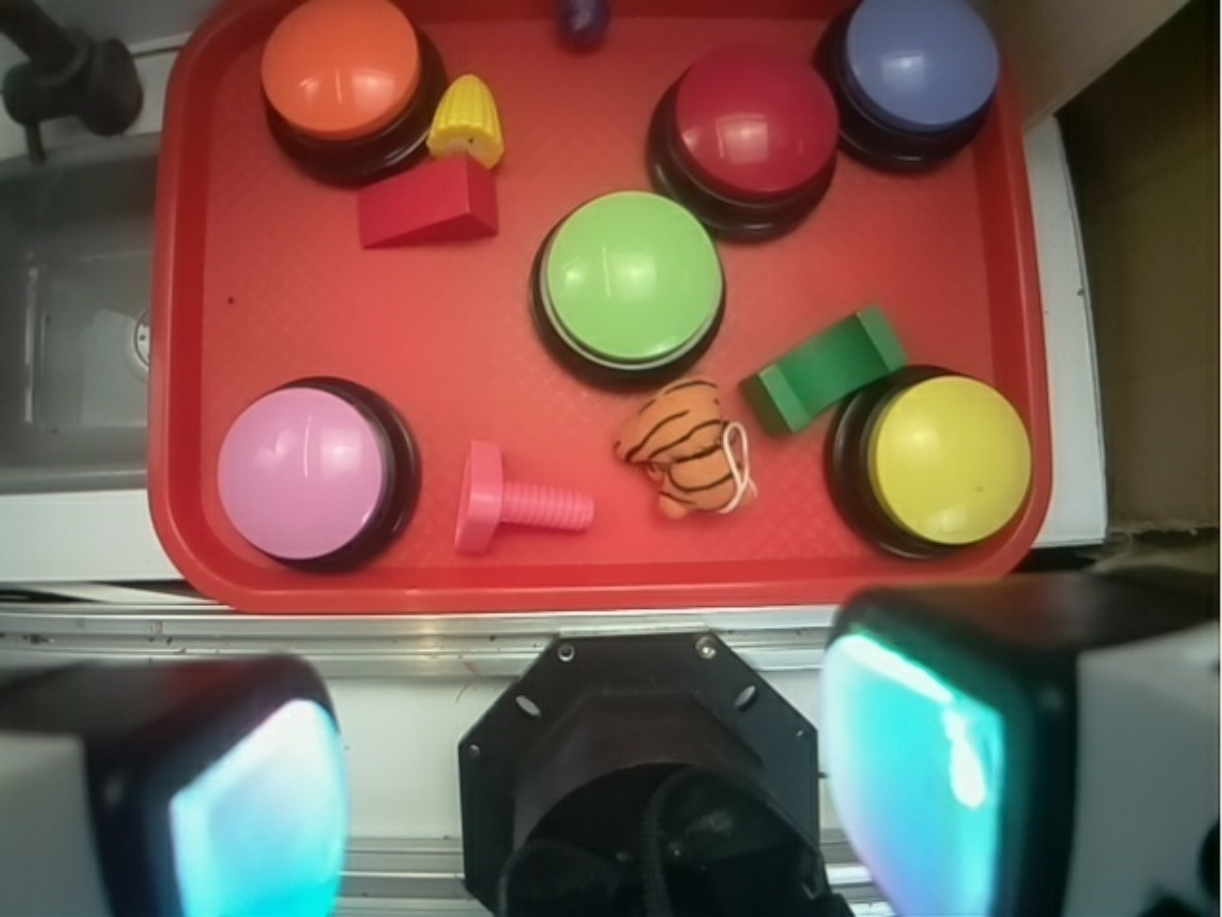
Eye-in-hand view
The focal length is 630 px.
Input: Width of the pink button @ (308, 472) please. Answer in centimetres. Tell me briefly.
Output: A gripper closing on the pink button @ (308, 472) needs an opening of about 7.0 centimetres.
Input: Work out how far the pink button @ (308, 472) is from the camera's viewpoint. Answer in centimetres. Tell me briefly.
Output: The pink button @ (308, 472) lies at roughly 24.6 centimetres from the camera.
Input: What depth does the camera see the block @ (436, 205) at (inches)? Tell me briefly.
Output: The block @ (436, 205) has a depth from the camera of 10.6 inches.
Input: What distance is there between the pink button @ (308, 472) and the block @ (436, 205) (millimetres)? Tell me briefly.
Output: A string stretched from the pink button @ (308, 472) to the block @ (436, 205) would measure 125 millimetres.
